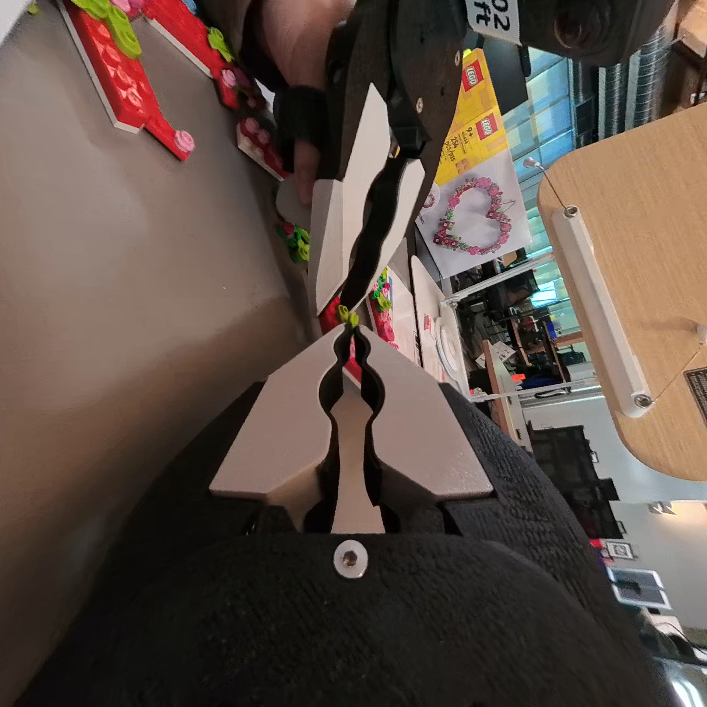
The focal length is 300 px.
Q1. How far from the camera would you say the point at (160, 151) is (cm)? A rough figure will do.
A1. around 12 centimetres

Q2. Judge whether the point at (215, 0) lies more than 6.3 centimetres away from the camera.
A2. yep

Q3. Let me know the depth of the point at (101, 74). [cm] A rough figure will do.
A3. around 11 centimetres

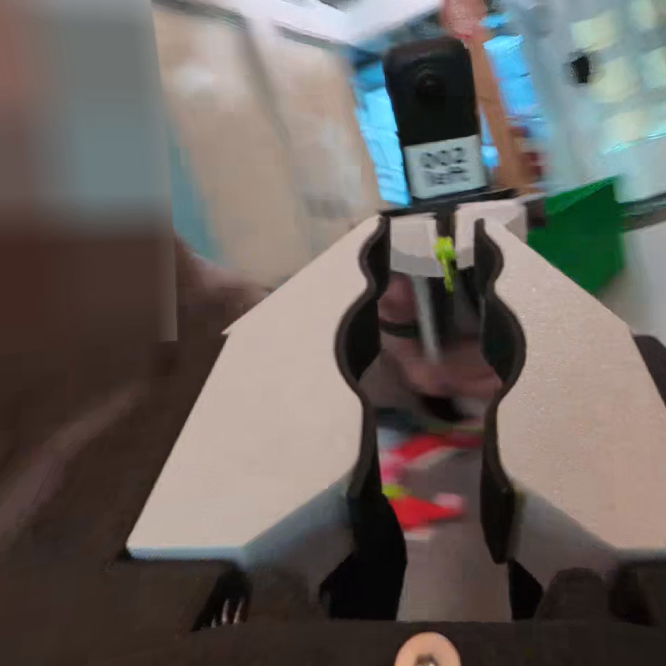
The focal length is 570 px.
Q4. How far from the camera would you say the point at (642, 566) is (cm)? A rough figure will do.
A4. around 6 centimetres

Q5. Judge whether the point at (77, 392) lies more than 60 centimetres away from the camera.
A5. nope

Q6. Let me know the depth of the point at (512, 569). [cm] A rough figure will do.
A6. around 23 centimetres

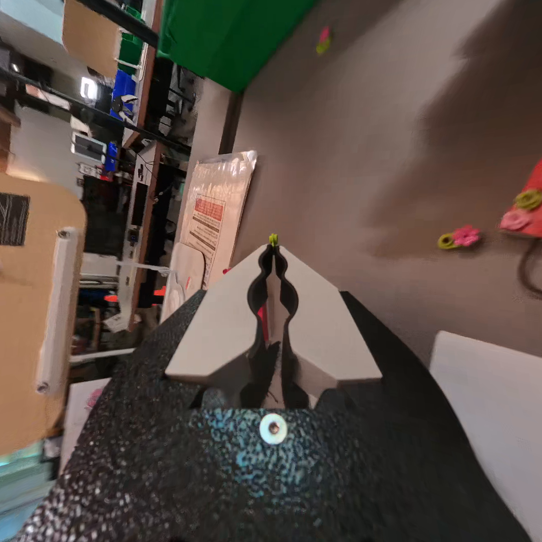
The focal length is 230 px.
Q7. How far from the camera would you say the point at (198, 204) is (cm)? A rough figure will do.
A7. around 39 centimetres

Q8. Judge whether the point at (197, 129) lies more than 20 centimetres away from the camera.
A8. yep

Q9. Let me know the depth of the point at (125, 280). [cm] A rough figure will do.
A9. around 173 centimetres

